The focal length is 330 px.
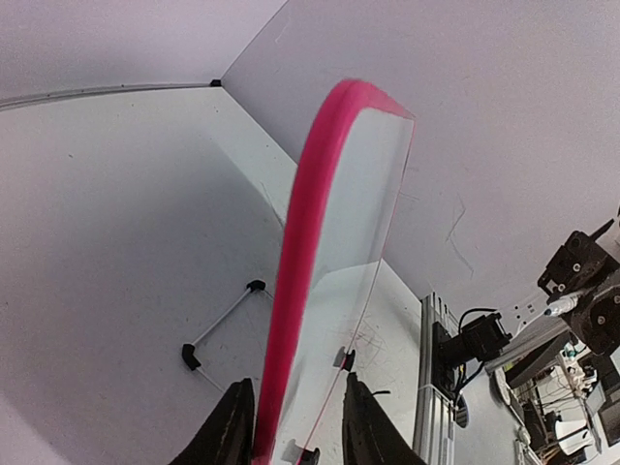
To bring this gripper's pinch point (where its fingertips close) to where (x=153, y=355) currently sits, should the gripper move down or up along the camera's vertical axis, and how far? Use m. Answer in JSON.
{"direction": "down", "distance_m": 0.062}

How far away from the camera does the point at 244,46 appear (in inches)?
27.11

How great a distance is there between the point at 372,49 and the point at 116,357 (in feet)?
2.259

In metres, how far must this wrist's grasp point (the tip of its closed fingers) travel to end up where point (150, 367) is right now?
0.214

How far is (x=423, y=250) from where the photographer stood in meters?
0.733

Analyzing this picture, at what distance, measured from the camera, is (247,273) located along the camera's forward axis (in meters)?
0.407

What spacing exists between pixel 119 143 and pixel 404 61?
55.9cm

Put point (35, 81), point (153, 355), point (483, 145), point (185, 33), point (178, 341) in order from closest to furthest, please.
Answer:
point (153, 355) → point (178, 341) → point (35, 81) → point (185, 33) → point (483, 145)

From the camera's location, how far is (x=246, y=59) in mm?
711

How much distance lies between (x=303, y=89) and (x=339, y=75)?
0.088m

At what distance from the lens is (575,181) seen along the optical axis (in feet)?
1.815

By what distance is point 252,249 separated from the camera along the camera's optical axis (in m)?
0.444

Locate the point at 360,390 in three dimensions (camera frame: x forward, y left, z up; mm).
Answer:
(84, -17, -46)

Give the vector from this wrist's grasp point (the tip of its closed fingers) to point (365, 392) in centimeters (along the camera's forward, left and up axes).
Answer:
(-1.1, -1.7, 0.6)

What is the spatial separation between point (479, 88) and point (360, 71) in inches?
9.99

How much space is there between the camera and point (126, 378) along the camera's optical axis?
0.225 metres

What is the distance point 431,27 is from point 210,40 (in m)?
0.450

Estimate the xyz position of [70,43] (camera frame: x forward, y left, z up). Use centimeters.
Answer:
(30.8, 29.9, 23.7)

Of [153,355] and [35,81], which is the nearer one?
[153,355]

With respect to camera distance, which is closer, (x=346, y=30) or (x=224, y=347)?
(x=224, y=347)

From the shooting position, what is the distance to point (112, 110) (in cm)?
40.2

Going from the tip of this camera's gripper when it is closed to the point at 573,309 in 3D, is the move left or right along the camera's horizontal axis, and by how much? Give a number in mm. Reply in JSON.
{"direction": "right", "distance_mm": 175}

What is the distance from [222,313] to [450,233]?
56.0 cm

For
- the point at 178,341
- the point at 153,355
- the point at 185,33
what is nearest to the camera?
the point at 153,355

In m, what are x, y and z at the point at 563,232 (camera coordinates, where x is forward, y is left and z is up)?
(0.600, -0.607, -0.013)

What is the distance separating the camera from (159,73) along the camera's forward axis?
0.528 metres
